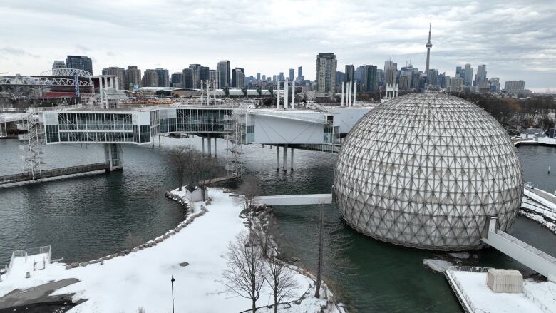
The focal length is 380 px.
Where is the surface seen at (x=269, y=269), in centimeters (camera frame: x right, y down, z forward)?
(-82, 1043, 3456)

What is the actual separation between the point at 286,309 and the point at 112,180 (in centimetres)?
5355

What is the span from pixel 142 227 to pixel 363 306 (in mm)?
29790

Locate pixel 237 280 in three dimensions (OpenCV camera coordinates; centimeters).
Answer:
(-339, 1026, 3108)

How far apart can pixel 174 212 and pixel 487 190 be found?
3968 cm

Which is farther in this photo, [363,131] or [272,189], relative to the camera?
[272,189]

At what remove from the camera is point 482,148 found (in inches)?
1633

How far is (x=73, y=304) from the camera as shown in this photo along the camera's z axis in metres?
29.4

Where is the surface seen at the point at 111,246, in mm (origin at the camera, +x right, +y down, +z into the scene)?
(-18916, 10208, 42688)

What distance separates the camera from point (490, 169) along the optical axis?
40.7m

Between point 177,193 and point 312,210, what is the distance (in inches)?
869

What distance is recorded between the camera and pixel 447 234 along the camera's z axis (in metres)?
40.5

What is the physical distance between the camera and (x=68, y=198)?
2363 inches

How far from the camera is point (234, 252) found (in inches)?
1393

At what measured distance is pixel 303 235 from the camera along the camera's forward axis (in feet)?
152

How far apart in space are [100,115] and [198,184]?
1081 inches

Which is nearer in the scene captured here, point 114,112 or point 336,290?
point 336,290

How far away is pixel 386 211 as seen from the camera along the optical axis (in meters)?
41.9

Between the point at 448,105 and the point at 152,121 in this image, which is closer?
the point at 448,105

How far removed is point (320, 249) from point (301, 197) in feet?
76.5

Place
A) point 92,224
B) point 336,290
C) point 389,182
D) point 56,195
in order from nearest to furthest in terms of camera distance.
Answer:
1. point 336,290
2. point 389,182
3. point 92,224
4. point 56,195

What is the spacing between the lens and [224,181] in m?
68.6

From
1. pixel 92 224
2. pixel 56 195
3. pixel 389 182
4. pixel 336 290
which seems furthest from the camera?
pixel 56 195
